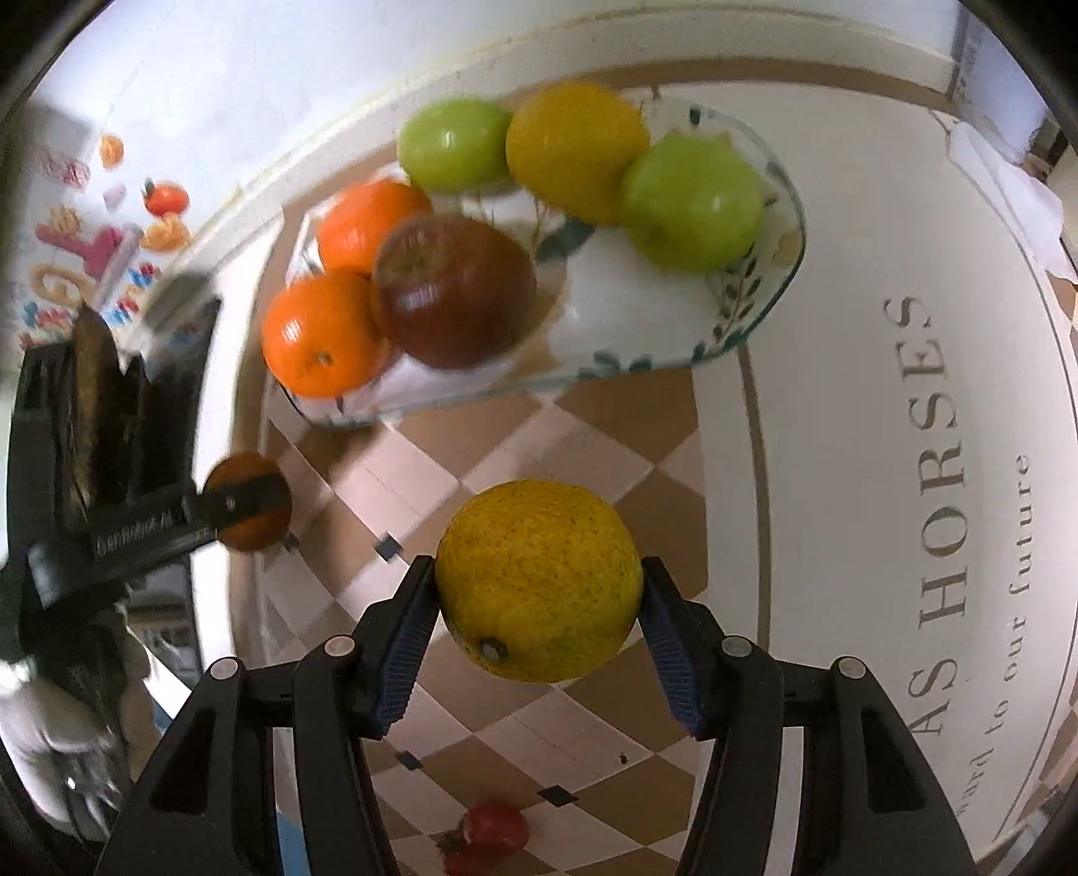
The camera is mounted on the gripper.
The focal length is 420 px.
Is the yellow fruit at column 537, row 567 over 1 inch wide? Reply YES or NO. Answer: YES
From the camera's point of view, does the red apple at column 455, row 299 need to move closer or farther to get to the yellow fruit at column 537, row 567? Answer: closer
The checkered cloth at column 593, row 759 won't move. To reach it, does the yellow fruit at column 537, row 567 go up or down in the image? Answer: down
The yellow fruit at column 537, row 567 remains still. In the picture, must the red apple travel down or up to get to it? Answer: down
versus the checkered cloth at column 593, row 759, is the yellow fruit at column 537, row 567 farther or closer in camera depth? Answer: closer
